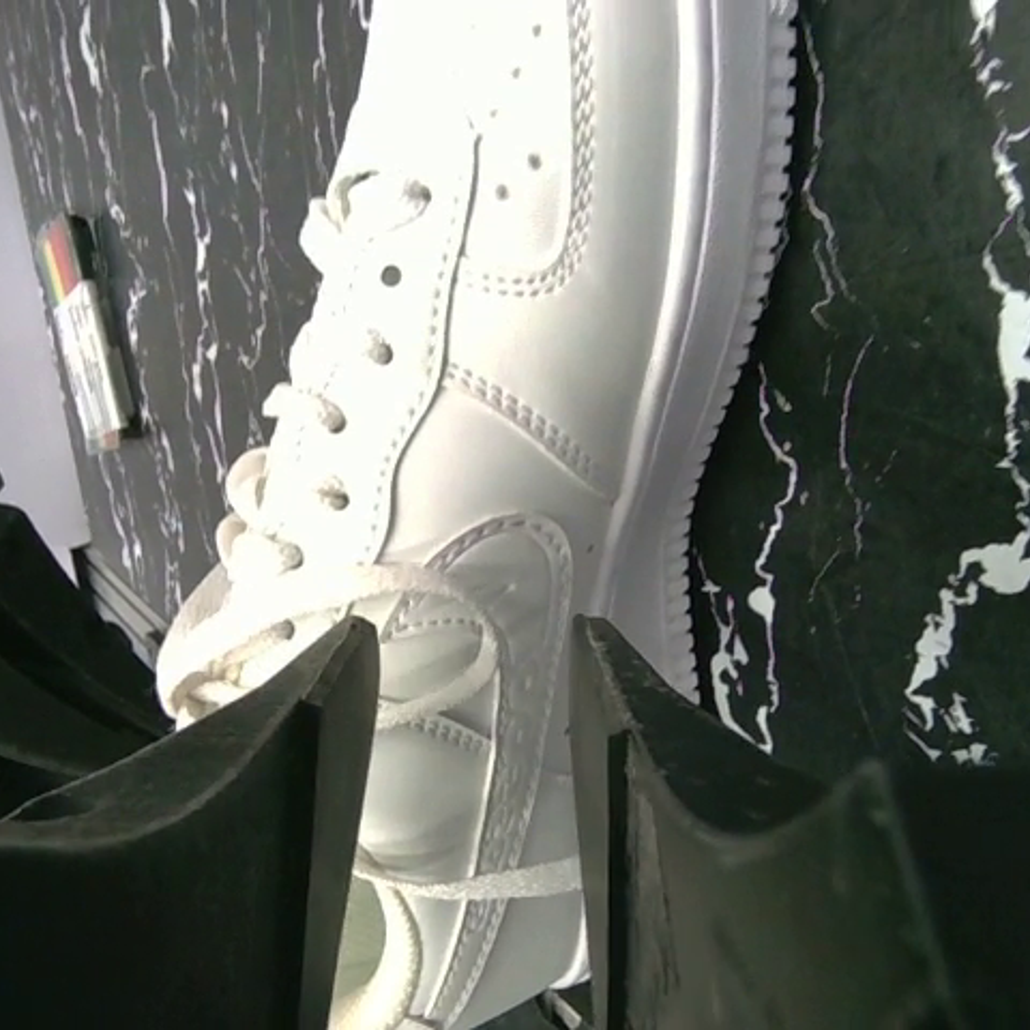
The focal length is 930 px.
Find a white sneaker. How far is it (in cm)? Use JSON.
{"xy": [543, 234], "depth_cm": 15.1}
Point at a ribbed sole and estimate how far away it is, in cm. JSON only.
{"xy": [732, 241], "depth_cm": 16.6}
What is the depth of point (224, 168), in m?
0.390
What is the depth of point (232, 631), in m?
0.162
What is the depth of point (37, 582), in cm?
23.2
